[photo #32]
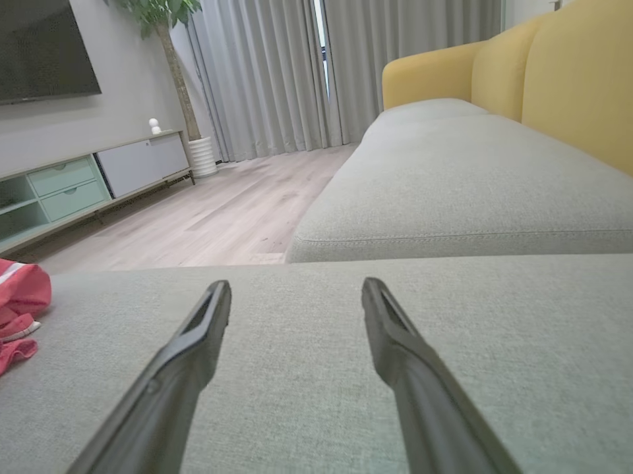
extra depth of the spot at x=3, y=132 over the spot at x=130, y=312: 1485 mm
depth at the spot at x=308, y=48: 3254 mm
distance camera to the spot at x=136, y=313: 300 mm
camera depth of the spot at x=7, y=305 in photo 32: 292 mm
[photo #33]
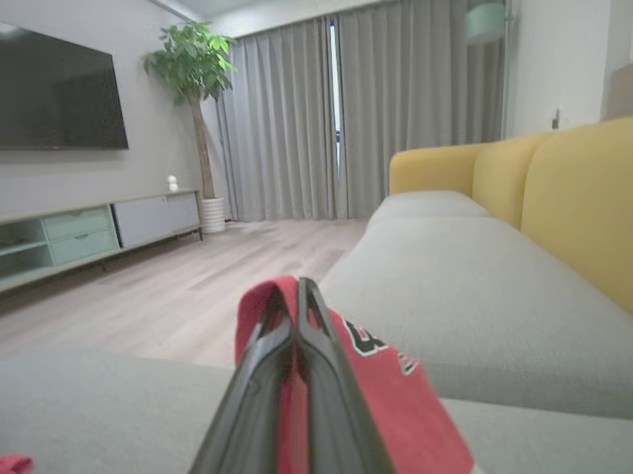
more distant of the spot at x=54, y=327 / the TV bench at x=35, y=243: The TV bench at x=35, y=243
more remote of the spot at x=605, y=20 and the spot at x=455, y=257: The spot at x=605, y=20
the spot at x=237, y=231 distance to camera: 3329 mm
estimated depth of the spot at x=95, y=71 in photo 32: 2408 mm
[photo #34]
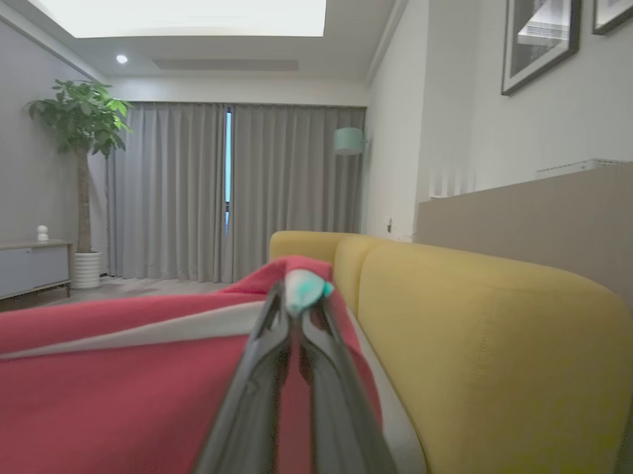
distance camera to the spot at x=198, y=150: 3618 mm
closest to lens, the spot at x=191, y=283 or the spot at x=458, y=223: The spot at x=458, y=223
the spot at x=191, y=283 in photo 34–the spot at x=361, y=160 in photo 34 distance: 2327 mm
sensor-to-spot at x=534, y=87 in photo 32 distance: 1140 mm
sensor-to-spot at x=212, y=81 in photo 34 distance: 3576 mm
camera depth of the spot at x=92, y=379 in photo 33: 379 mm
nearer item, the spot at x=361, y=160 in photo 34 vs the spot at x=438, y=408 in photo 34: The spot at x=438, y=408 in photo 34
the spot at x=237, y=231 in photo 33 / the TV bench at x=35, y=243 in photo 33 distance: 1824 mm
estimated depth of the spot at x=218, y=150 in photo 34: 3624 mm
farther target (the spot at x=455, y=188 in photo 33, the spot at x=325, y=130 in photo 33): The spot at x=325, y=130 in photo 33
